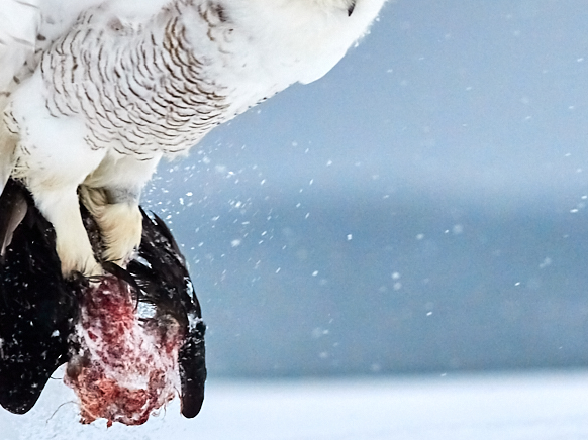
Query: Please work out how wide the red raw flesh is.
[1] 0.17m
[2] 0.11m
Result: 2
